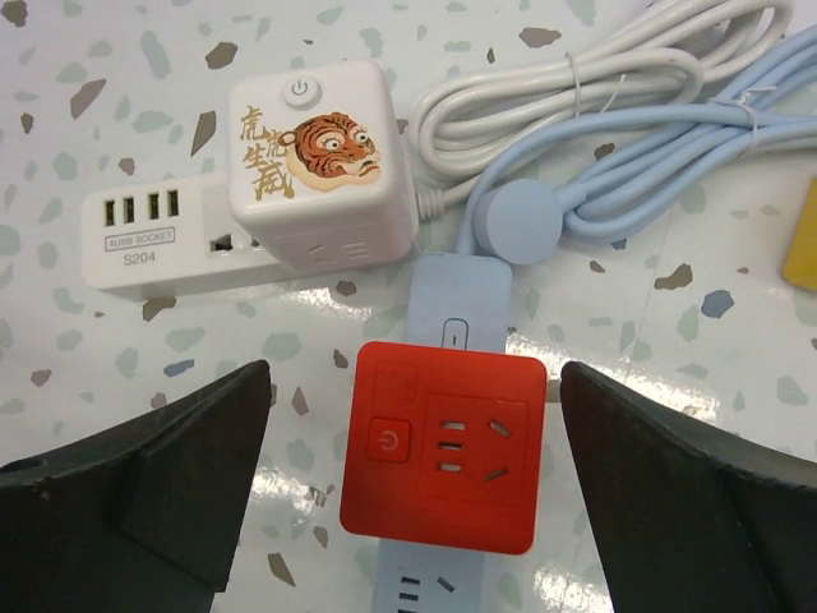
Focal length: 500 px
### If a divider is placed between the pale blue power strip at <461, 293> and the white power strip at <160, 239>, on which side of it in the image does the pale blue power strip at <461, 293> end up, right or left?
Right

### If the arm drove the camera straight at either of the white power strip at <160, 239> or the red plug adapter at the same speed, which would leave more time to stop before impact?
The white power strip

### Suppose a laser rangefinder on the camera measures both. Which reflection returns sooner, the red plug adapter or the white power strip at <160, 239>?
The red plug adapter

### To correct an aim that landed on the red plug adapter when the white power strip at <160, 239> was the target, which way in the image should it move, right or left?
Left

